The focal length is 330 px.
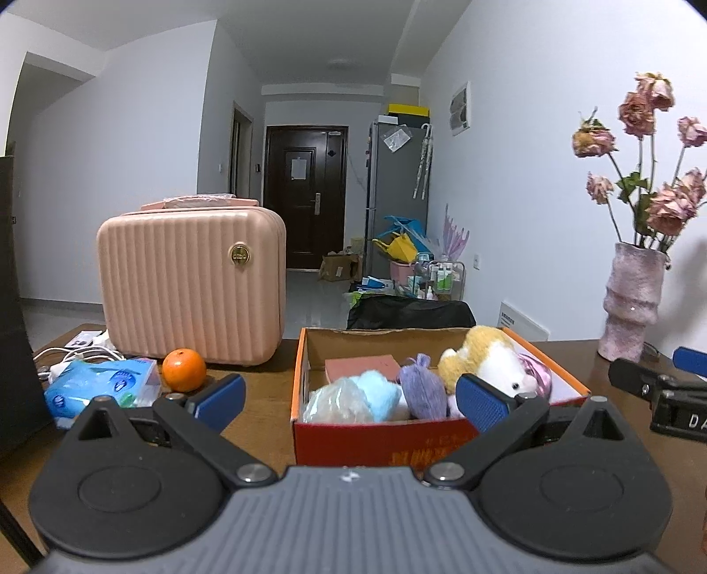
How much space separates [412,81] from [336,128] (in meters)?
1.45

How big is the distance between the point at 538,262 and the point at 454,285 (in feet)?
2.62

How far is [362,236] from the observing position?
15.485 feet

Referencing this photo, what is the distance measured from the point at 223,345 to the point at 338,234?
4.33m

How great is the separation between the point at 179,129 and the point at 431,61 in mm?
2405

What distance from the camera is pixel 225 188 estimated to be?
3035 mm

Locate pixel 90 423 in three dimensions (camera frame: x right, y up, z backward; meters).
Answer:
(-0.075, -0.037, -0.068)

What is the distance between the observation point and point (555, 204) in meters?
1.05

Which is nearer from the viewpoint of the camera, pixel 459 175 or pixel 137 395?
pixel 137 395

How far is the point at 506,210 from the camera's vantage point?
4.794 ft

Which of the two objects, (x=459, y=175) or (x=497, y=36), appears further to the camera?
(x=459, y=175)

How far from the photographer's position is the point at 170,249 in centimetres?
40.6

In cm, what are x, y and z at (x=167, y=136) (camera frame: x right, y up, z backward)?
(-152.2, 131.0, -218.6)

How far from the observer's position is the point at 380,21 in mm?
2130

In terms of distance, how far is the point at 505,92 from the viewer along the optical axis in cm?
131.6

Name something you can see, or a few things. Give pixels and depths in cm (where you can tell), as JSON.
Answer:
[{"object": "clear bag", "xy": [329, 400]}, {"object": "purple pouch", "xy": [422, 389], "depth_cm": 31.9}, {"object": "orange cardboard box", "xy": [380, 435], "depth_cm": 26.4}, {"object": "blue tissue pack", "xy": [100, 389]}, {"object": "pink block", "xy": [363, 367]}, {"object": "pink suitcase", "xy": [192, 283], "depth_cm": 42.1}]

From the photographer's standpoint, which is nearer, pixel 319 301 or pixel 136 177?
pixel 136 177

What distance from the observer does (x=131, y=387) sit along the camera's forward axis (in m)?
0.29
